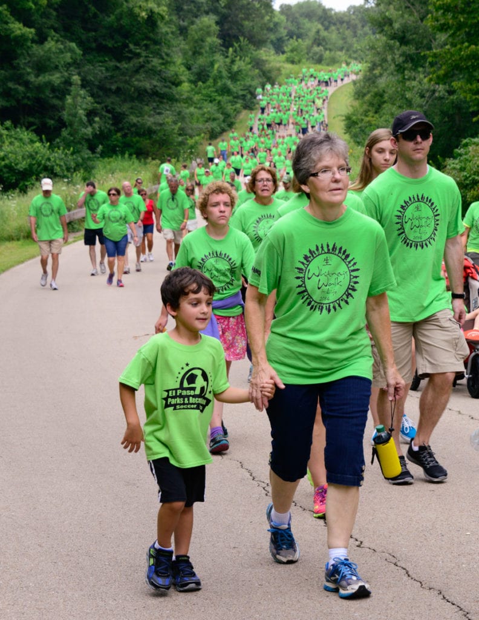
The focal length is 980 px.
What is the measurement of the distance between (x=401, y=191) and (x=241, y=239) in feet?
6.18

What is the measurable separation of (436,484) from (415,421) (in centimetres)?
180

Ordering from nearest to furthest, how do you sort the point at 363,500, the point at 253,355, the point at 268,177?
the point at 253,355 < the point at 363,500 < the point at 268,177

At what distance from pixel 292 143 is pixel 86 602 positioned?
166 feet

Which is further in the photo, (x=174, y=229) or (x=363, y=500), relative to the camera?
(x=174, y=229)

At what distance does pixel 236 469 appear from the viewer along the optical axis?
22.7 feet

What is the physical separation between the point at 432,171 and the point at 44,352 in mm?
6767

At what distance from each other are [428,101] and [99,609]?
1448 inches

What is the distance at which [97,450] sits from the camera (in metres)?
7.50

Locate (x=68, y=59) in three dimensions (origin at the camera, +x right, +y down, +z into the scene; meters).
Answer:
(-9.26, -13.54, 52.91)

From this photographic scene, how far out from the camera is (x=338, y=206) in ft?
15.2

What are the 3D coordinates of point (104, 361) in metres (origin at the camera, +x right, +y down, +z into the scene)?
(-1.54, 0.58, 11.19)

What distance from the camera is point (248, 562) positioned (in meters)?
5.07

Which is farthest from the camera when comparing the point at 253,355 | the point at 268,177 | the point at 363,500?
the point at 268,177

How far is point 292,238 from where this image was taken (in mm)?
4621

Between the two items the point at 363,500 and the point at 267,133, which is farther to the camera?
the point at 267,133

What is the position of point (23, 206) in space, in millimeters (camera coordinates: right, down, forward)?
(-6672, -3201, 30234)

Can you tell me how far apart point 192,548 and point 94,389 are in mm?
4616

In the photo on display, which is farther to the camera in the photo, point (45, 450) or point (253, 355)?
point (45, 450)

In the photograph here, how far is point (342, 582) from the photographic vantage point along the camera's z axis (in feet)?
14.6

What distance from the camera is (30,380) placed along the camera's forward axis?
1021 centimetres

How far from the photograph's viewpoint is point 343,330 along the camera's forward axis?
465cm

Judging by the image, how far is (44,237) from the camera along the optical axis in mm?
18094
